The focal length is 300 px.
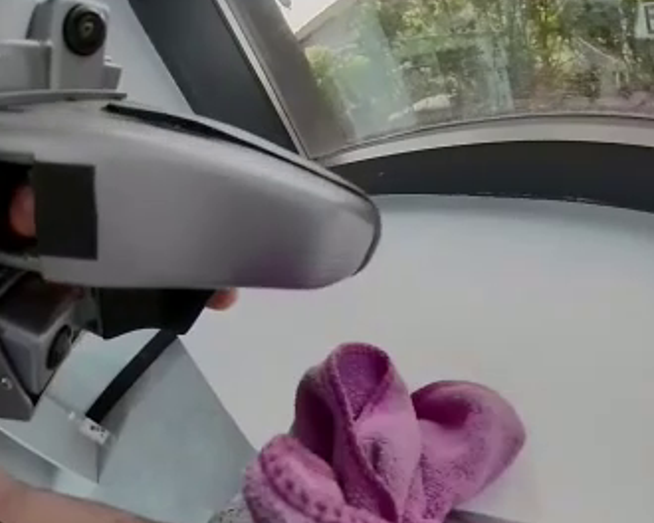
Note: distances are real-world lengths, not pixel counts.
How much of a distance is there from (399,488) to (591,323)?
13.3cm

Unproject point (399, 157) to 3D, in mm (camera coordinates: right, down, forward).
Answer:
(76, -119, 337)

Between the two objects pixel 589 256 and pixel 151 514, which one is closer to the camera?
pixel 589 256

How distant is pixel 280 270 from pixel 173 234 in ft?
0.075

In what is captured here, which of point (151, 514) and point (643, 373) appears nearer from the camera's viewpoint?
point (643, 373)

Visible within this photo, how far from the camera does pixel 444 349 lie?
0.152 m

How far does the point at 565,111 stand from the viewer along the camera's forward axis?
0.240m

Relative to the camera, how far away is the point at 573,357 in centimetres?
10.7

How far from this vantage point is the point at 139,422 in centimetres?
107.2

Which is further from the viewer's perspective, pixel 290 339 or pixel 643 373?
pixel 290 339

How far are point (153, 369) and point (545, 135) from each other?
1682 millimetres

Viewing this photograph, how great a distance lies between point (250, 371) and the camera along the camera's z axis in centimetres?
22.5

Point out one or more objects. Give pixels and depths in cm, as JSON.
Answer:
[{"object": "purple cloth", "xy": [367, 520], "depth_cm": 5.3}]

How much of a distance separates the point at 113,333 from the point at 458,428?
0.147 meters

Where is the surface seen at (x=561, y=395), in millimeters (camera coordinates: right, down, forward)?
(102, 53, 96)

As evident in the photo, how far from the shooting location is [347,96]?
465mm

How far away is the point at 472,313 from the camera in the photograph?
16.3 cm

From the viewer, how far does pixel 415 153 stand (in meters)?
0.317
